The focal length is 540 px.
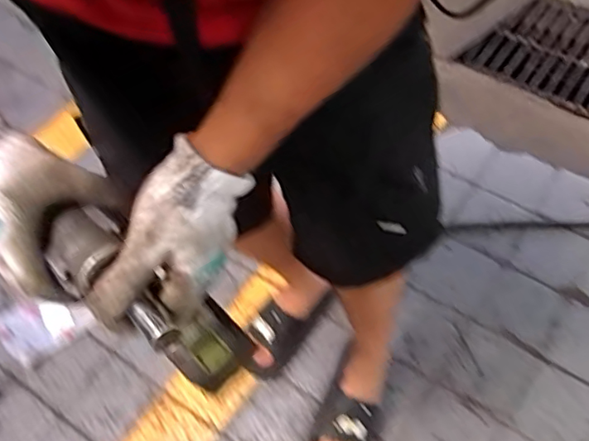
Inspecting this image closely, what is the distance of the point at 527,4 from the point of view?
5.702ft

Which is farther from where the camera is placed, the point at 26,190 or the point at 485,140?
the point at 485,140

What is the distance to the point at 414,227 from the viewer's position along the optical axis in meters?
0.679

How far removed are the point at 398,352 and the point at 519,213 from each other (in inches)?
17.90

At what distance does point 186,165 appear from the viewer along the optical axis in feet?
1.343

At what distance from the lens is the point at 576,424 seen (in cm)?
96.9

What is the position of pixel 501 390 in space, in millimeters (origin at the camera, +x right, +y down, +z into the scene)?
(415, 341, 1030)

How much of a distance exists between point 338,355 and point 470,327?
28.7 centimetres

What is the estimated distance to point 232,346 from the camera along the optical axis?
58.9 cm

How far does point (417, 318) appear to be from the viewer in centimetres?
114.1

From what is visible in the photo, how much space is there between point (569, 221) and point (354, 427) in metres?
0.697

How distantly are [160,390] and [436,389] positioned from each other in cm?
56.8

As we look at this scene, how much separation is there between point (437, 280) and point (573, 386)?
0.349 m

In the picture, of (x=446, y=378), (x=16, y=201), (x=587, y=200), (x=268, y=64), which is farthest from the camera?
(x=587, y=200)

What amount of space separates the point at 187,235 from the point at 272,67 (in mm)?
134

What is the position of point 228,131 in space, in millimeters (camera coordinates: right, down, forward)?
(-47, -66, 414)

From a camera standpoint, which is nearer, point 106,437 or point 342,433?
point 342,433

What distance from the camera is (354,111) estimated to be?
584mm

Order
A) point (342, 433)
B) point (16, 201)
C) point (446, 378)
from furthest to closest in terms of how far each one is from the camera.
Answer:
point (446, 378), point (342, 433), point (16, 201)

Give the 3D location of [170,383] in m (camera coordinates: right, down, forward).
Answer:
(-0.252, 0.340, 1.157)

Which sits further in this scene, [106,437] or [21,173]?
[106,437]

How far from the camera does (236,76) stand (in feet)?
1.303

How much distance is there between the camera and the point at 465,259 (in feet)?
3.903
